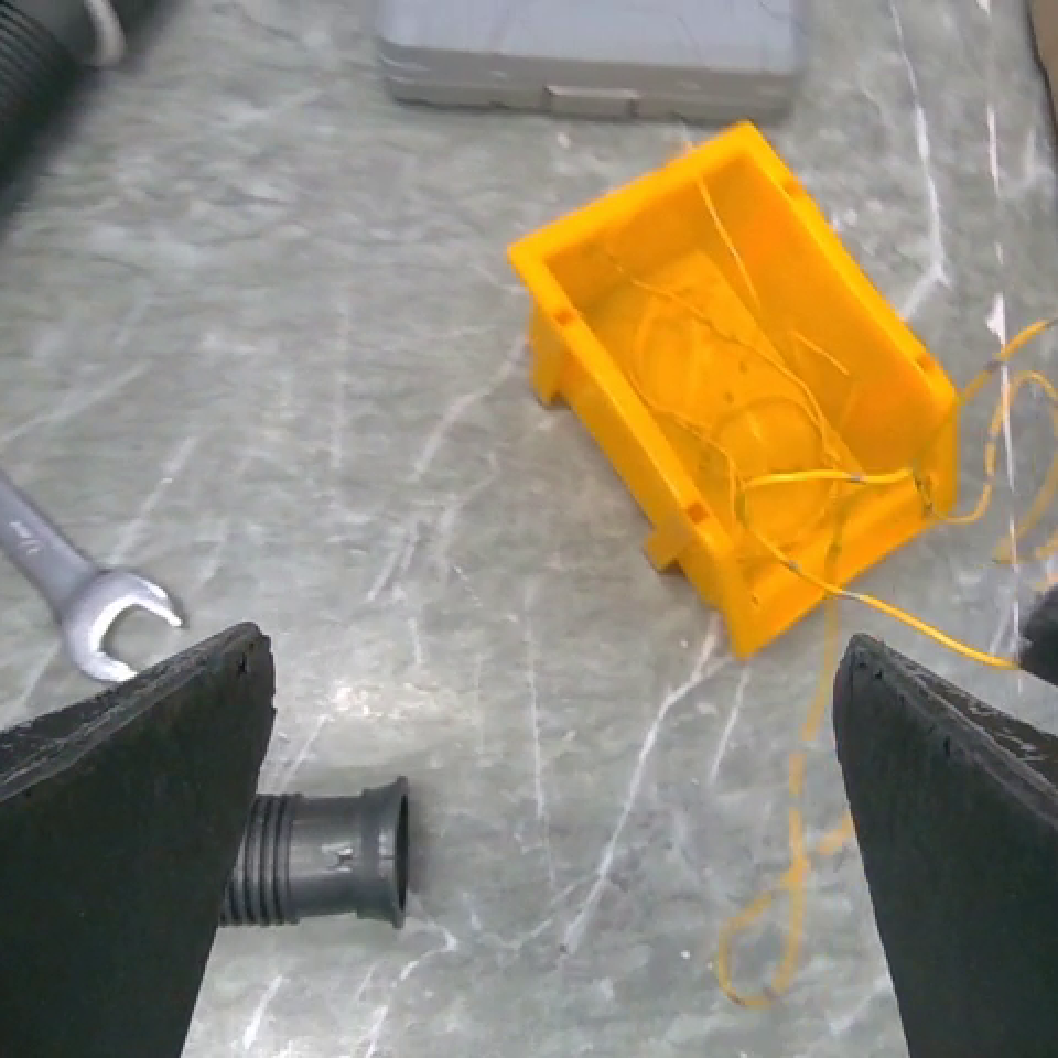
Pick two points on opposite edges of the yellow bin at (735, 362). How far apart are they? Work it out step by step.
Physical size ≈ 18.3 cm
Edges: (601, 199), (870, 566)
Size in pixels = √((870 − 601)² + (566 − 199)²) = 455 px
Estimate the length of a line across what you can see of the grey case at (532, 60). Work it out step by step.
Physical size ≈ 19.1 cm
Edges: (380, 60), (801, 60)
Size in pixels = 801 − 380 = 421 px
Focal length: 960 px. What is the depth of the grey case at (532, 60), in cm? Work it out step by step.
Depth = focal length × physical size ÷ size in pixels = 960 × 19.1 ÷ 421 = 43.6 cm
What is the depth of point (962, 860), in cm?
9.8
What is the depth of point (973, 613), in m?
0.434
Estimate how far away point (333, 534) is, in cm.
40.2
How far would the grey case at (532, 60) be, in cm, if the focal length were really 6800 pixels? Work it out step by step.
Depth = focal length × physical size ÷ size in pixels = 6800 × 19.1 ÷ 421 = 308.5 cm
